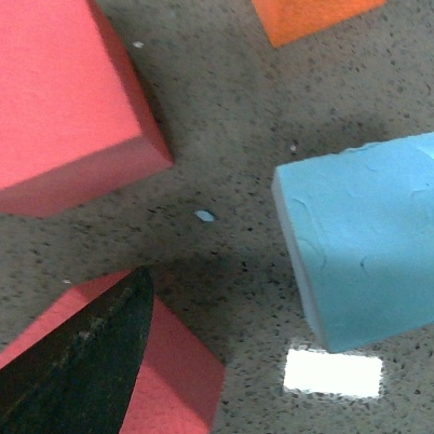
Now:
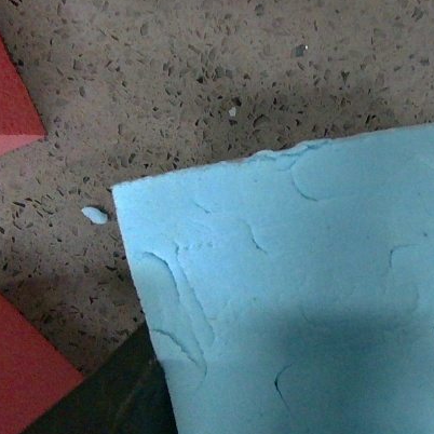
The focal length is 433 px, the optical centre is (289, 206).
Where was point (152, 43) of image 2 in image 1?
[242, 108]
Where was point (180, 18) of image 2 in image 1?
[259, 93]
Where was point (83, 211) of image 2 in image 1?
[196, 213]
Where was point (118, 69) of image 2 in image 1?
[221, 123]
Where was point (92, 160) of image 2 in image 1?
[203, 180]
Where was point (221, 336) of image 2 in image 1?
[334, 238]
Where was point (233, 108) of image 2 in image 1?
[293, 146]
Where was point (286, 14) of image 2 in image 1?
[322, 90]
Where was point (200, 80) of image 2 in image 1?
[272, 129]
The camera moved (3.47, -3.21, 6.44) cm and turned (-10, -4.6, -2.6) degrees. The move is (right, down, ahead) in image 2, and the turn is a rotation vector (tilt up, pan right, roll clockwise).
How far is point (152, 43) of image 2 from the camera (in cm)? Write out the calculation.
Same point in image 1: (242, 108)
Lens distortion: small
Without the rotation = (242, 108) rotated by (10, 4.6, 2.6) degrees = (282, 24)
Disparity in x = 282 - 152 = 130 px
Pixels from centre = 282 - 289 = -7 px
Depth = (focal length * move right - pixels from centre * move ahead) / disparity = (433 * 3.47 - (-7) * 6.44) / 130 = (1502.51 - (-45.08)) / 130 = 1547.59 / 130 = 11.9 cm
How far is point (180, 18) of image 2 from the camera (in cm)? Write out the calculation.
Same point in image 1: (259, 93)
Lens distortion: small
Without the rotation = (259, 93) rotated by (10, 4.6, 2.6) degrees = (300, 7)
Disparity in x = 300 - 180 = 120 px
Pixels from centre = 300 - 289 = 11 px
Depth = (focal length * move right - pixels from centre * move ahead) / disparity = (433 * 3.47 - 11 * 6.44) / 120 = (1502.51 - 70.84) / 120 = 1431.67 / 120 = 11.9 cm
